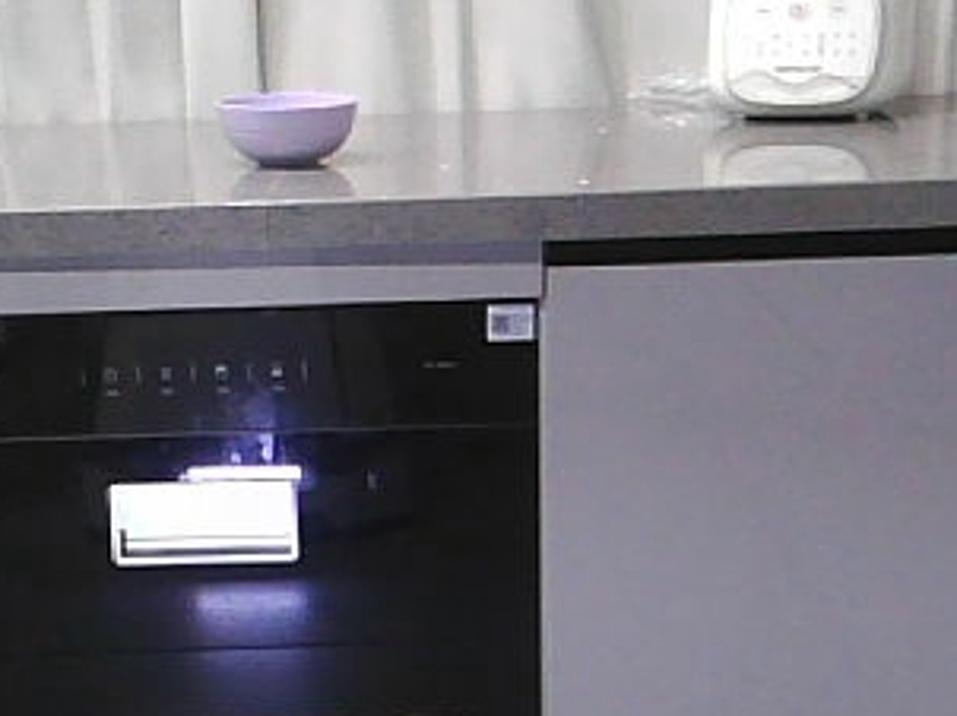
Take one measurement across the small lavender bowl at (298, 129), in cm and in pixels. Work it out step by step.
Actual size: about 11.1 cm
Edges: (226, 129), (350, 129)
Size in pixels = 350 - 226 = 124 px
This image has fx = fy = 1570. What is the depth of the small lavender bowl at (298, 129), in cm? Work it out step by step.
Depth = focal length * actual size / size in pixels = 1570 * 11.1 / 124 = 140.5 cm
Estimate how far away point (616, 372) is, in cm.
131.3
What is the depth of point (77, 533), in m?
1.38
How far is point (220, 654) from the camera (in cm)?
141.0
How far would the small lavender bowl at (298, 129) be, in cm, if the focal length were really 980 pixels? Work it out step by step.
Depth = focal length * actual size / size in pixels = 980 * 11.1 / 124 = 87.7 cm
